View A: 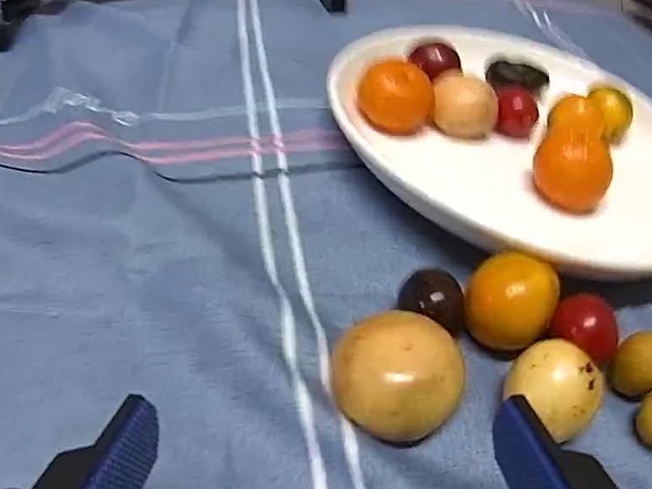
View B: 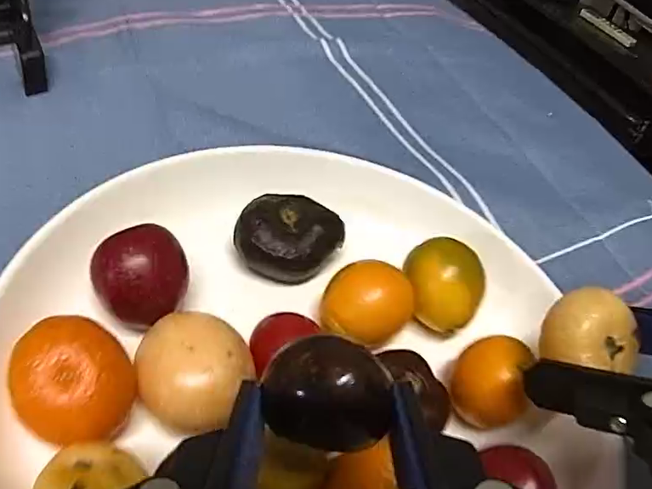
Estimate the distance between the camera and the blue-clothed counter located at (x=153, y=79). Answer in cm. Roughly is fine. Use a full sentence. Looking through the camera, the blue-clothed counter located at (x=153, y=79) is about 32 cm away.
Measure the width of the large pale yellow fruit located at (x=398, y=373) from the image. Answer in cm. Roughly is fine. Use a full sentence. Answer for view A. Edge to edge, the large pale yellow fruit located at (x=398, y=373) spans 5 cm.
